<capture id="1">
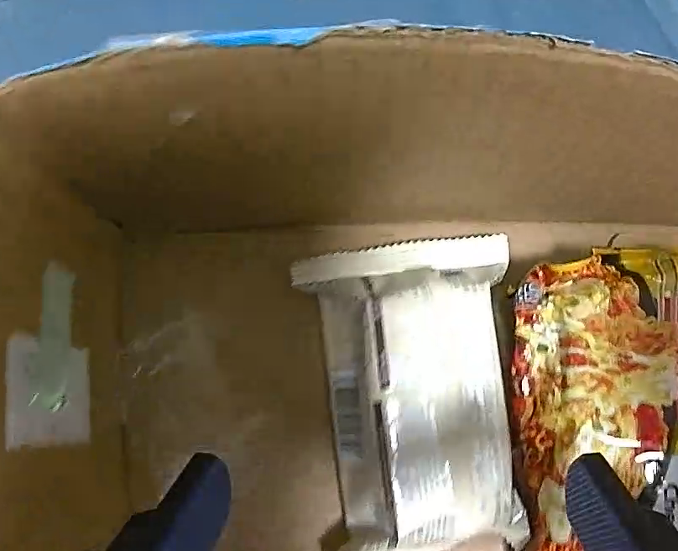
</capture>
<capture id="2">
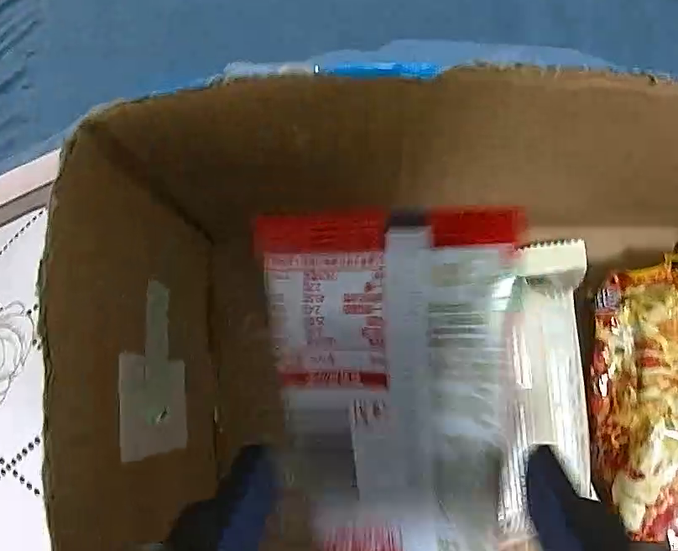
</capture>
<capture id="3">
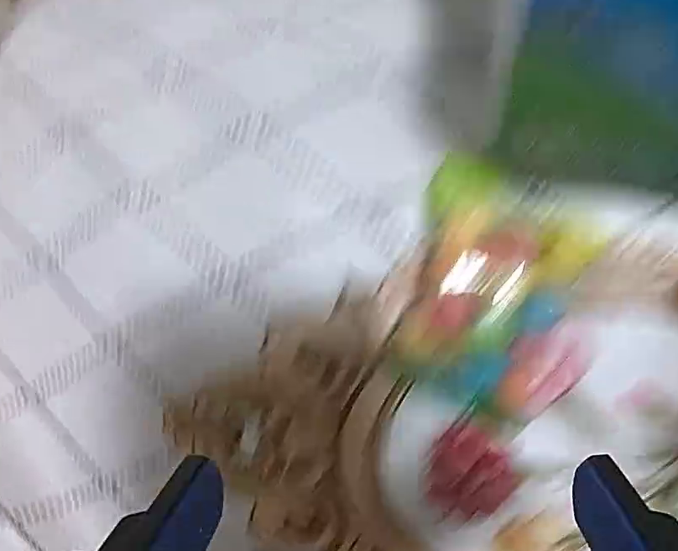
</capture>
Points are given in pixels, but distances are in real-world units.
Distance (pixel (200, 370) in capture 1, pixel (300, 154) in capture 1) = 9.0 cm.
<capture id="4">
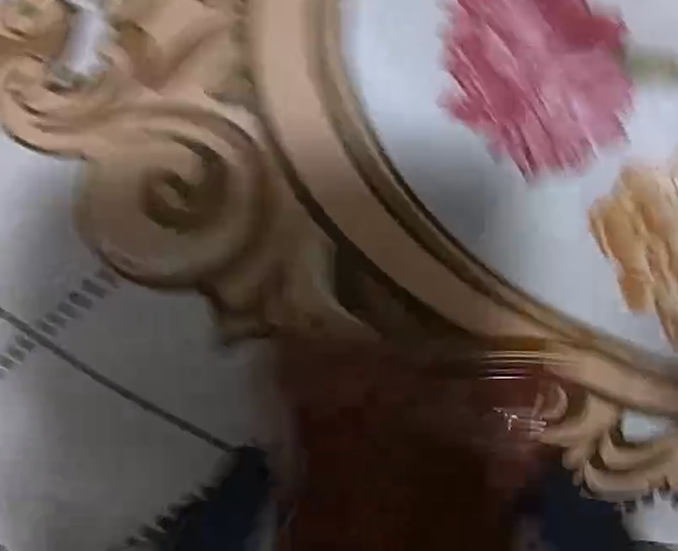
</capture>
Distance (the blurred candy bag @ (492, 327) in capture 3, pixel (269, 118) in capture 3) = 13.1 cm.
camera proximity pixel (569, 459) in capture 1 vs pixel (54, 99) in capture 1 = Pixel (54, 99) in capture 1.
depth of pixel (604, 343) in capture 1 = 16.3 cm.
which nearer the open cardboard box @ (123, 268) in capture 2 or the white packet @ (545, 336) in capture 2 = The open cardboard box.
